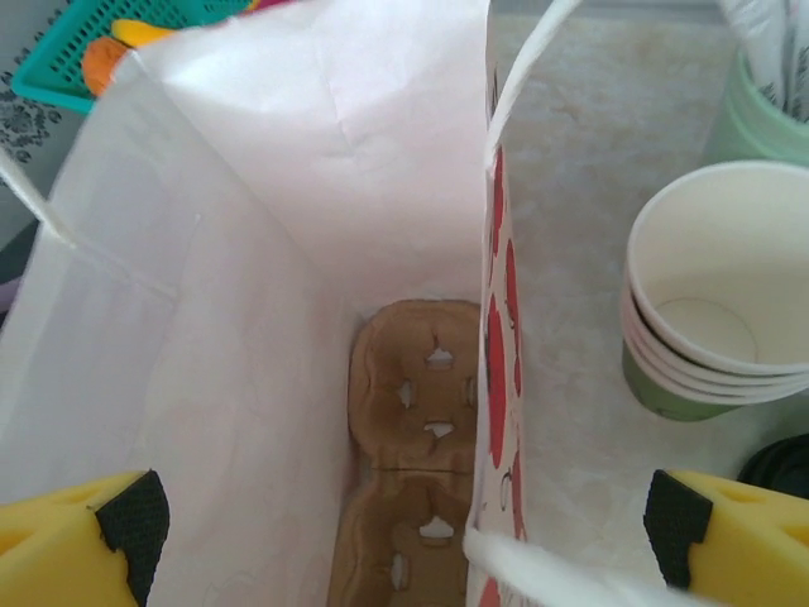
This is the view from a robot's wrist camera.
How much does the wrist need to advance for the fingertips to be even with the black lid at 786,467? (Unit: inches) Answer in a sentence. The along-axis distance from the fingertips to the black lid at 786,467 works out to 4.8 inches.
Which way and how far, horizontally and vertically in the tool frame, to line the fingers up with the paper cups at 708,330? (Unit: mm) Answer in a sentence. The in-plane displacement from the gripper axis to the paper cups at 708,330 amounts to 167 millimeters to the right and 56 millimeters down.
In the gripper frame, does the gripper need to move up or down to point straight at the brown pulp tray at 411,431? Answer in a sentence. In the gripper's own frame, pointing straight at the brown pulp tray at 411,431 requires the gripper to move down.
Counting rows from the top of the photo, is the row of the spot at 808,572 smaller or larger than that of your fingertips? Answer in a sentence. The row number is larger for the spot at 808,572.
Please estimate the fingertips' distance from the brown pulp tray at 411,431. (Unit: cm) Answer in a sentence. The brown pulp tray at 411,431 sits 22.5 centimeters from the gripper's fingertips.
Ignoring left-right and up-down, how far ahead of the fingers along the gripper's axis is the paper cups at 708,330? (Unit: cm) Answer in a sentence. Only counting the approach direction, the paper cups at 708,330 is forward of the fingertip plane by 16.9 centimeters.
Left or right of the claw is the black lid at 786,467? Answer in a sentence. For alignment with the black lid at 786,467, the direction of travel is right.
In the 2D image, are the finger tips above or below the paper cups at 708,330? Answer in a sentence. In the 2D image, the finger tips are below the paper cups at 708,330.
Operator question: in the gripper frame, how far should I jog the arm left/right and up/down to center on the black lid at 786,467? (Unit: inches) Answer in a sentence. In the end effector's frame, pointing the fingers straight at the black lid at 786,467 calls for a shift of 7.7 inches to the right and 4.4 inches down.
